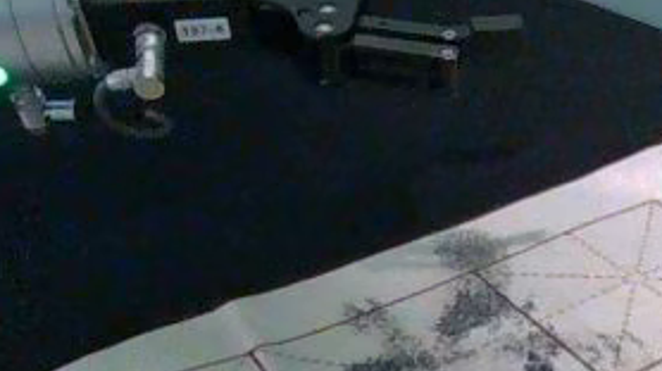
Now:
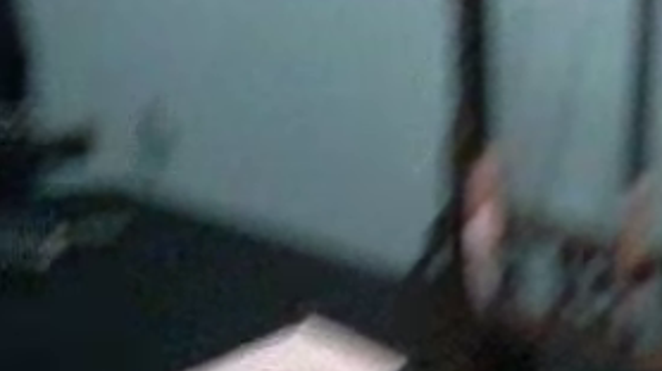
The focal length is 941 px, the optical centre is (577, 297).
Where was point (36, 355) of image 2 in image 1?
[415, 148]
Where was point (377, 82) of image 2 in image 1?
out of view
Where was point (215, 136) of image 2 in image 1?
out of view
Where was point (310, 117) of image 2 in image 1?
out of view
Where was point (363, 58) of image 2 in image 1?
out of view
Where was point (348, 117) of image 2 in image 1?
out of view
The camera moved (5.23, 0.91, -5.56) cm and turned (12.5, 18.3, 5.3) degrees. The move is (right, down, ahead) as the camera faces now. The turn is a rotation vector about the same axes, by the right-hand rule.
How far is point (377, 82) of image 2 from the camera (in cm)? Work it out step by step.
Same point in image 1: out of view, so can't triangulate
Depth ≈ 61.9 cm
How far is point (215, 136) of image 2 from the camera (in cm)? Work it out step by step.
Same point in image 1: out of view, so can't triangulate
Depth ≈ 74.8 cm
